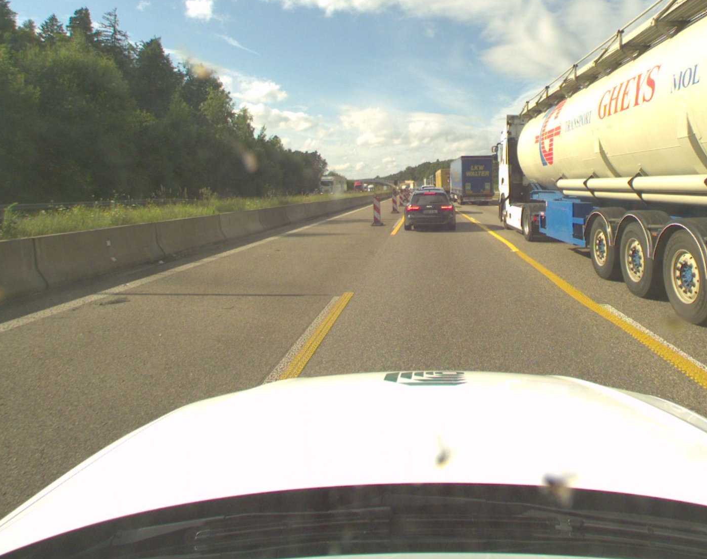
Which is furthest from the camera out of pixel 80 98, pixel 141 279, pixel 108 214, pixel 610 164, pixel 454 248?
pixel 80 98

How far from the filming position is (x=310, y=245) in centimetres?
1362

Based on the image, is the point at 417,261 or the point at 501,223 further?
the point at 501,223

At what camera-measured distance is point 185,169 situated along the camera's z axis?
2302 inches

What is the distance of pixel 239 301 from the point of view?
712 centimetres

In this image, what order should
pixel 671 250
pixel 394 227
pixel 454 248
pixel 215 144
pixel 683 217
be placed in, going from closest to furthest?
pixel 671 250 < pixel 683 217 < pixel 454 248 < pixel 394 227 < pixel 215 144

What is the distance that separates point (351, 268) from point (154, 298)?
3489mm

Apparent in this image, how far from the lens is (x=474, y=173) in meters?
37.5

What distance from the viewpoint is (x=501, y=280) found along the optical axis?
25.9 ft

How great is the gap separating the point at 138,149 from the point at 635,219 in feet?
182

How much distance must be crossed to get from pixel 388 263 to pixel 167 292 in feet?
13.2

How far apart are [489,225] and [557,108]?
8947mm

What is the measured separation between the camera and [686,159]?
16.7 ft

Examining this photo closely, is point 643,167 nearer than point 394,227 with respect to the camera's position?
Yes

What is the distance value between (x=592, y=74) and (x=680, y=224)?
4.55m

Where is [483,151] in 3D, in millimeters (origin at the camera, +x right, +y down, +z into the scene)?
(10359, -9984, 37064)

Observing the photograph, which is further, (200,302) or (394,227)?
(394,227)

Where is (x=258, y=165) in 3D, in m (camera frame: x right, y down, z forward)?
(-14.76, -18.08, 78.37)

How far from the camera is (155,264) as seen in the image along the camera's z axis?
11268mm

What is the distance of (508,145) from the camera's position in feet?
49.8

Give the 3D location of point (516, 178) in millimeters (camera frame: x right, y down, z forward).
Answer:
(5449, -3271, 15527)

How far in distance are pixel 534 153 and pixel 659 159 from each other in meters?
6.10

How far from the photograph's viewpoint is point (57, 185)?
137 ft
